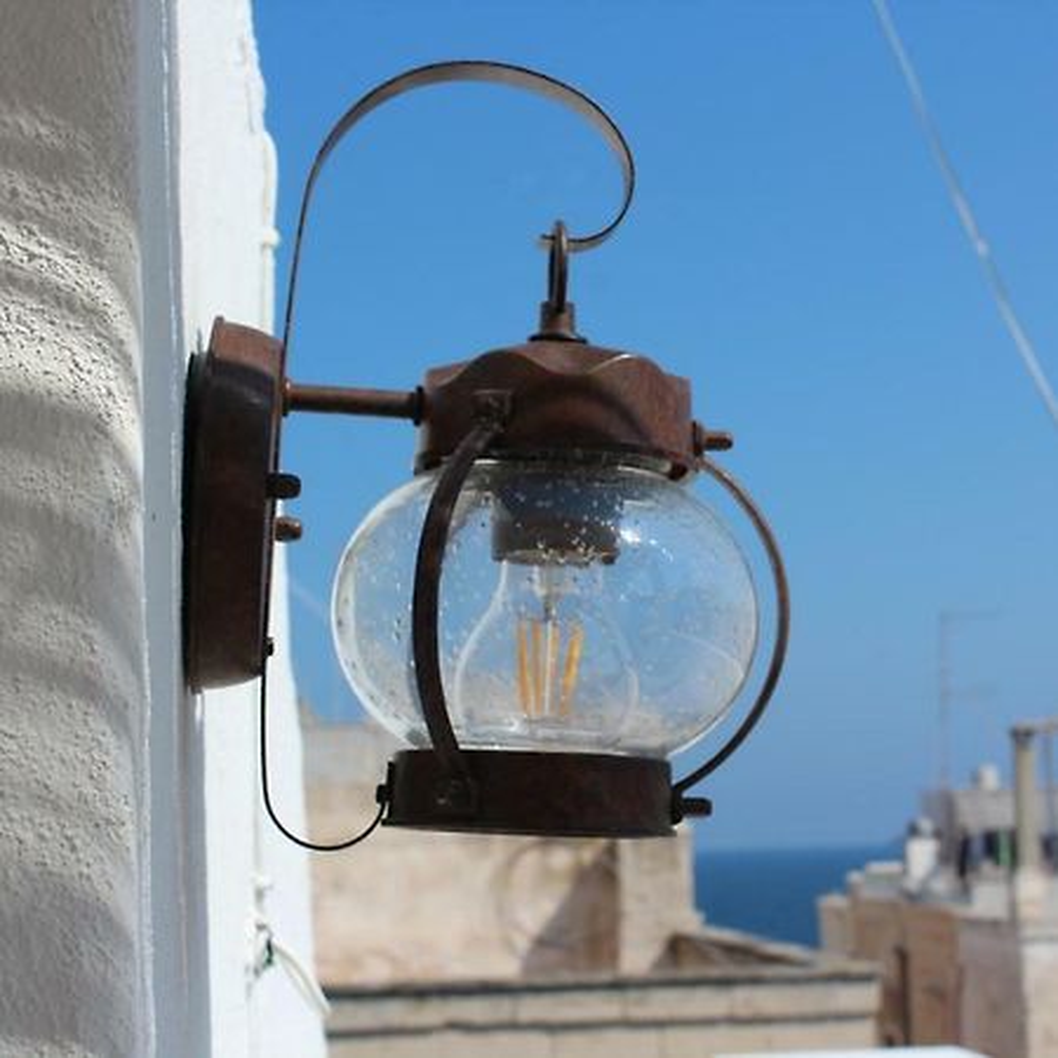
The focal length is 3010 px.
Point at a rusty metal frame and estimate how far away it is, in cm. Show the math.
Location: (452, 436)
Edges: (360, 104), (516, 831)
Size in pixels = √((516 − 360)² + (831 − 104)²) = 744 px
Real size ≈ 26.2 cm
Distance = focal length × real size ÷ size in pixels = 3010 × 26.2 ÷ 744 = 106.0 cm
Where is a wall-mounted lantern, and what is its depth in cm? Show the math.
Location: (497, 563)
Edges: (292, 266), (687, 809)
Size in pixels = √((687 − 292)² + (809 − 266)²) = 671 px
Real size ≈ 24.2 cm
Distance = focal length × real size ÷ size in pixels = 3010 × 24.2 ÷ 671 = 108.6 cm
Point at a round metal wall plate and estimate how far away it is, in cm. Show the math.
Location: (231, 504)
Edges: (222, 682), (236, 325)
Size in pixels = √((236 − 222)² + (682 − 325)²) = 357 px
Real size ≈ 12.3 cm
Distance = focal length × real size ÷ size in pixels = 3010 × 12.3 ÷ 357 = 103.7 cm
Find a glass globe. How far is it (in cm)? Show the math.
Location: (553, 612)
Edges: (337, 603), (755, 617)
Size in pixels = √((755 − 337)² + (617 − 603)²) = 418 px
Real size ≈ 15.1 cm
Distance = focal length × real size ÷ size in pixels = 3010 × 15.1 ÷ 418 = 108.7 cm
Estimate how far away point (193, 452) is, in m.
1.034
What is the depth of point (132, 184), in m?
0.878
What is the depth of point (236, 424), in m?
1.037
